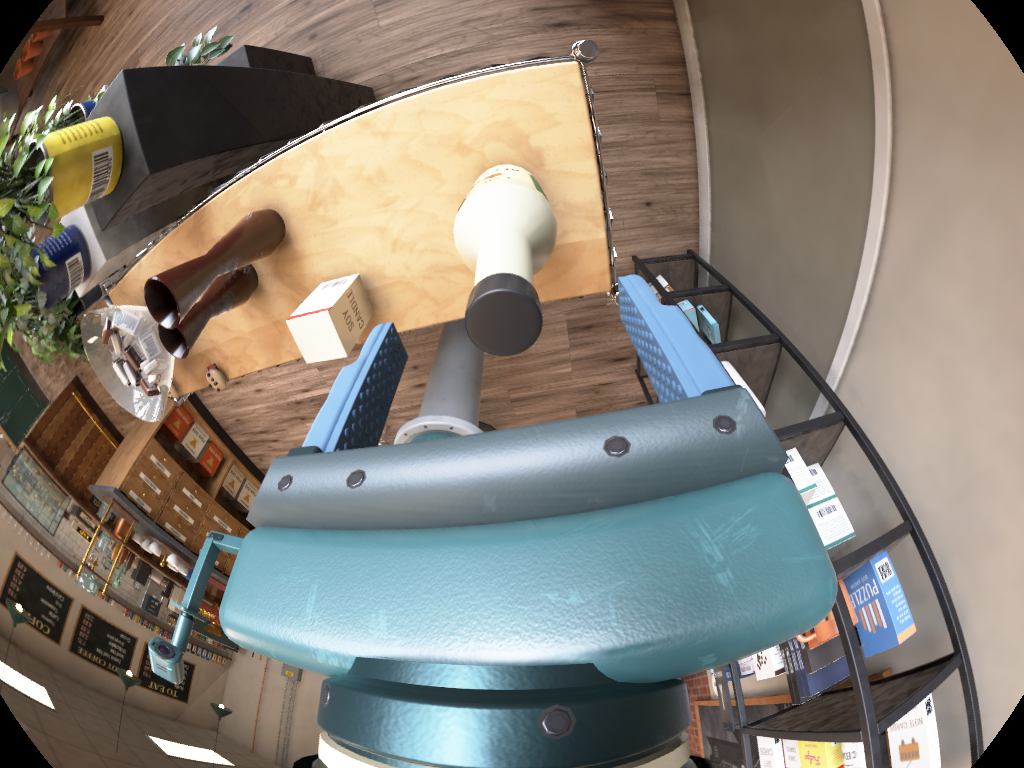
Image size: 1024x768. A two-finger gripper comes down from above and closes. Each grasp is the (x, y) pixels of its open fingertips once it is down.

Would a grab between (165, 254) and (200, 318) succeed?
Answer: Yes

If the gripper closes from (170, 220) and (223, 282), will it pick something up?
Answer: No

